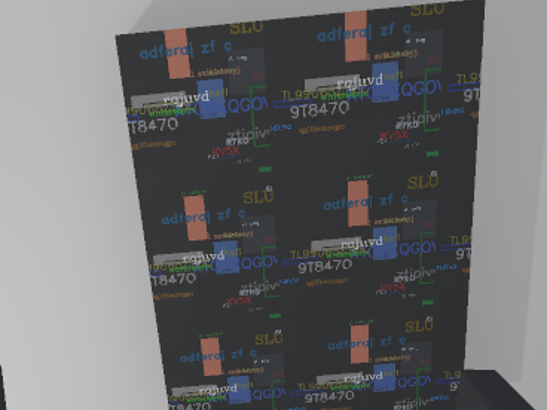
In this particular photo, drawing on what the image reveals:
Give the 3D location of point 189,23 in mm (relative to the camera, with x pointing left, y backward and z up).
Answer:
(34, -191, 74)

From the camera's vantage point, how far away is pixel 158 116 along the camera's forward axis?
0.178 meters

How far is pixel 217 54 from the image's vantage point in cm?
17.4

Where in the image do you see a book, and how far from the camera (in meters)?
(309, 222), 0.199 meters

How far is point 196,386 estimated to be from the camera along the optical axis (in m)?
0.218

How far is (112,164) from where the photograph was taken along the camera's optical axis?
0.205 meters

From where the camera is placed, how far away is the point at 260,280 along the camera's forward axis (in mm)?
205

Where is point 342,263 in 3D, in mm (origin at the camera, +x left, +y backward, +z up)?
(-27, -207, -24)

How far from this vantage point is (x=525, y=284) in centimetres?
24.9

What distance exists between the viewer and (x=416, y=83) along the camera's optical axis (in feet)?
0.613

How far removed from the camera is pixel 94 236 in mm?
215
